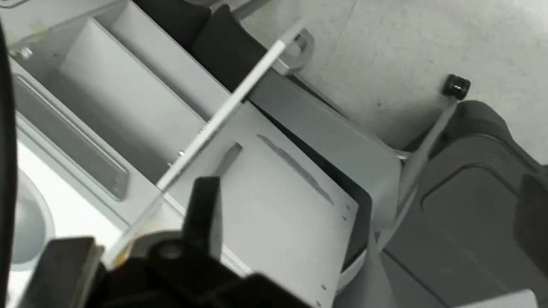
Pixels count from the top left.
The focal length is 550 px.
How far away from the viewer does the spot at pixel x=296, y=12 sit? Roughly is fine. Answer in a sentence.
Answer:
From the viewpoint of this photo, the spot at pixel x=296, y=12 is 1322 mm away.
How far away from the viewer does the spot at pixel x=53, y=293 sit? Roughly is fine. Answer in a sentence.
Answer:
From where the picture was taken, the spot at pixel x=53, y=293 is about 100 mm away.
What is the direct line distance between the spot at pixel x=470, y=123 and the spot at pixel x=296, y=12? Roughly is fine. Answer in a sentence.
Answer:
The segment joining the spot at pixel x=470, y=123 and the spot at pixel x=296, y=12 has a length of 501 mm.
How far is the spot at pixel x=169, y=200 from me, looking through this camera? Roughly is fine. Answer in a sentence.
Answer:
From where the picture was taken, the spot at pixel x=169, y=200 is about 638 mm away.
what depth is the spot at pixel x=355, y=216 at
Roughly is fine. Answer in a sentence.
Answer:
Relative to the camera, the spot at pixel x=355, y=216 sits at a depth of 888 mm.
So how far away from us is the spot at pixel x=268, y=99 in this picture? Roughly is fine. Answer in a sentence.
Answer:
The camera sees the spot at pixel x=268, y=99 at a depth of 694 mm.
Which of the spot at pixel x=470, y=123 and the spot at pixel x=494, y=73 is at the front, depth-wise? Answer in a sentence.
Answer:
Comparing the spot at pixel x=470, y=123 with the spot at pixel x=494, y=73, the nearer to the camera is the spot at pixel x=470, y=123.
